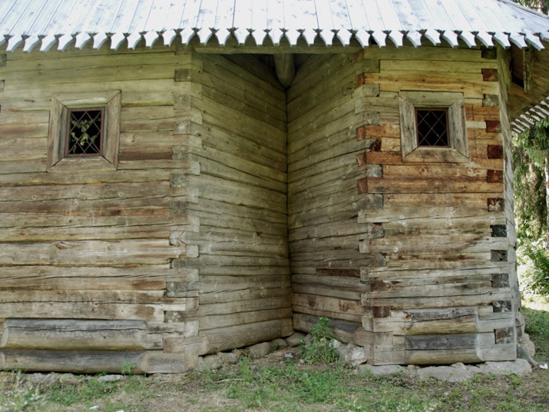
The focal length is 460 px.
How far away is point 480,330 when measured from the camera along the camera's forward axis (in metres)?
6.04

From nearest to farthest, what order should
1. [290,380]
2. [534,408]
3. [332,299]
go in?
[534,408] < [290,380] < [332,299]

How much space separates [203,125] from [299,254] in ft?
8.54

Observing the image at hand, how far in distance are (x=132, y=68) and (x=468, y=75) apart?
4.71 m

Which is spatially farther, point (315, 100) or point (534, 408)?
point (315, 100)

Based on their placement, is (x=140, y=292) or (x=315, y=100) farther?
(x=315, y=100)

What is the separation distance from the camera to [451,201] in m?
6.24

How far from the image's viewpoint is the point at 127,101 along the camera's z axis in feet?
20.6

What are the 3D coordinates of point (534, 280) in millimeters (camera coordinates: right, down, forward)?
(8283, 2389, 14753)

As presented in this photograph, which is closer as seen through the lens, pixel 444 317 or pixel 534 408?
pixel 534 408

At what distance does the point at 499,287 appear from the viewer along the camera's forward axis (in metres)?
6.16

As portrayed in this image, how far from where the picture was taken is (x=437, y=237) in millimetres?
6151

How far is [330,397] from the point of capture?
5116 millimetres

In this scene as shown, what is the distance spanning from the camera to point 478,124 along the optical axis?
21.3ft

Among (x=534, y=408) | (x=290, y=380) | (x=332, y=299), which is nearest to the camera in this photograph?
(x=534, y=408)

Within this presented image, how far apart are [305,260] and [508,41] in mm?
4108

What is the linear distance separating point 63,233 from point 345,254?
3.80 meters

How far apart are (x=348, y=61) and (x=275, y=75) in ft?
5.45

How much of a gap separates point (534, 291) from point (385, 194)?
1123cm

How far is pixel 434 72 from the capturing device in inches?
256

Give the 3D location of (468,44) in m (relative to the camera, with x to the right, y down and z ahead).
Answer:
(2.38, -1.97, 5.67)

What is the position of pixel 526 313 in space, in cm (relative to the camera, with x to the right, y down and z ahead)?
(586, 251, 1075)

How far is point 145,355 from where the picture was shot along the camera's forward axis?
19.0 feet
